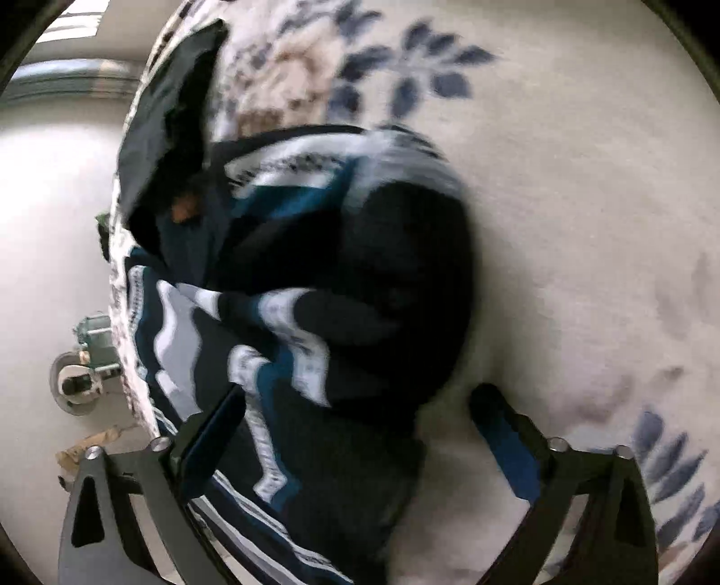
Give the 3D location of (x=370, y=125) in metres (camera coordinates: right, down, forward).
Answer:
(0.006, -0.079, 0.106)

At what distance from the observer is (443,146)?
3.55 inches

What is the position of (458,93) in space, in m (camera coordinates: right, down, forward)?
(0.041, -0.083, 0.082)

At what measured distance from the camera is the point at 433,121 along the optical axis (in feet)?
0.296

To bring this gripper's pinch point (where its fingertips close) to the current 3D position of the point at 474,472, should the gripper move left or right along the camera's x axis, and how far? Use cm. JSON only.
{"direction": "right", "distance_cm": 4.9}

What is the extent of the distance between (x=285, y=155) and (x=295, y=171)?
11mm

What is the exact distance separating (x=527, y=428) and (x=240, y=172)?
163mm

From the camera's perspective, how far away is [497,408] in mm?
80

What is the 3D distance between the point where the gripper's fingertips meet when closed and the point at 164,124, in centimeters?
29.1

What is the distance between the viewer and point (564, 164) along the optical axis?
64 mm

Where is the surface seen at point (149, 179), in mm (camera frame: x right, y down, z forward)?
(-208, -124, 201)

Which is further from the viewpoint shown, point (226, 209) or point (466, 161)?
point (226, 209)

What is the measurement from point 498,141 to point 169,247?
0.861 feet

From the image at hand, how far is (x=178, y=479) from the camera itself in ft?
0.178

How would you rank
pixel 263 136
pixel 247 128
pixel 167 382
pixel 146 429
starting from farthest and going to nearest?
pixel 146 429, pixel 167 382, pixel 247 128, pixel 263 136

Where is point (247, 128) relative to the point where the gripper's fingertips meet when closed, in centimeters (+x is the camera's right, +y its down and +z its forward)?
(-7.8, -16.0, 2.9)

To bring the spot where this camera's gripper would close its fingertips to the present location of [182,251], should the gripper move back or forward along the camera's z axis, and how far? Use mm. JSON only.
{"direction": "forward", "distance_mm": 72}

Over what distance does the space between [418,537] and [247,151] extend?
8.98 inches

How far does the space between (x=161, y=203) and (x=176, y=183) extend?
30 millimetres

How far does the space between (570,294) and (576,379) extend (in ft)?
0.094

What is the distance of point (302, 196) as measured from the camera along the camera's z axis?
0.351 feet

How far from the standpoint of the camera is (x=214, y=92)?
19.3 cm

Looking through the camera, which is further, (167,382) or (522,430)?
(167,382)

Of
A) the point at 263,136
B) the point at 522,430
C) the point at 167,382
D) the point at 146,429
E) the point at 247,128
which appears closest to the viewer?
the point at 522,430

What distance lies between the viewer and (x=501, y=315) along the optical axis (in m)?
0.086

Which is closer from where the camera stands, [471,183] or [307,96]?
[471,183]

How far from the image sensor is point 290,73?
13.1 cm
